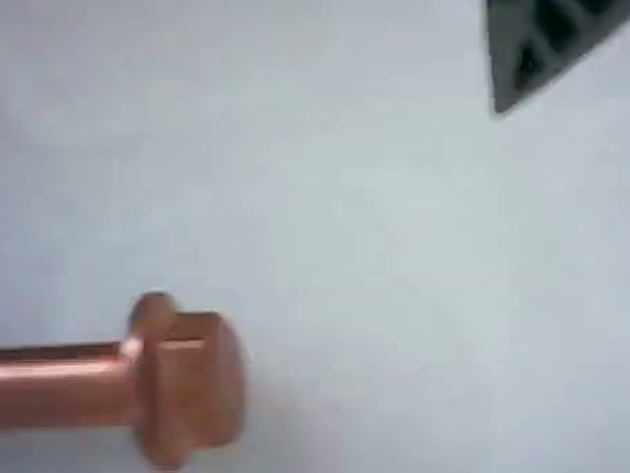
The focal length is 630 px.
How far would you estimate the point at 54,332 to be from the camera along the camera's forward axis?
0.708 ft

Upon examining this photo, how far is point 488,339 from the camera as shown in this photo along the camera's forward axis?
0.223 meters

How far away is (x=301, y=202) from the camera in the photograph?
18.6cm

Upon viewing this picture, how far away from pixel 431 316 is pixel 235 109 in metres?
0.099

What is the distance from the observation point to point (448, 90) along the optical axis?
0.544 feet

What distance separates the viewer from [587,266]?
205 millimetres

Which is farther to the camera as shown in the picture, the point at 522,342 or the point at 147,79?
the point at 522,342

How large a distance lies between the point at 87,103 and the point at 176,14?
35 millimetres

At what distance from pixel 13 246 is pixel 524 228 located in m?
0.158

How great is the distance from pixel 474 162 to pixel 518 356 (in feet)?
0.270

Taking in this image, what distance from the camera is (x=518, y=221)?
0.634 ft

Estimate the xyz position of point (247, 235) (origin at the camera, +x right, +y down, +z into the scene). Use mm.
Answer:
(-21, 0, 193)

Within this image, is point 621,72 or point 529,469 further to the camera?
point 529,469

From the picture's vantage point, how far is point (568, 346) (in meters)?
0.225

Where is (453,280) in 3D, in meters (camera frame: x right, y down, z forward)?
(0.044, 0.014, 0.208)

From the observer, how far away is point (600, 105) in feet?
0.559

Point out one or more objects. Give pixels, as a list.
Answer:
- bolt [42,383]
